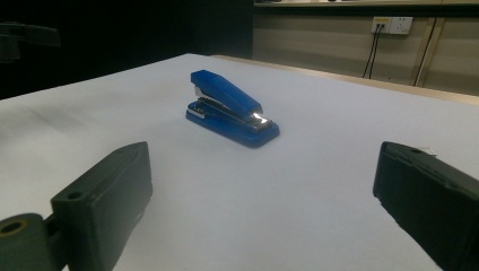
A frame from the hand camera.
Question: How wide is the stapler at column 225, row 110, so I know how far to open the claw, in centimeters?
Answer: Somewhere near 5.8 cm.

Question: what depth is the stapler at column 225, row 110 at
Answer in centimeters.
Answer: It's about 30.4 cm away.

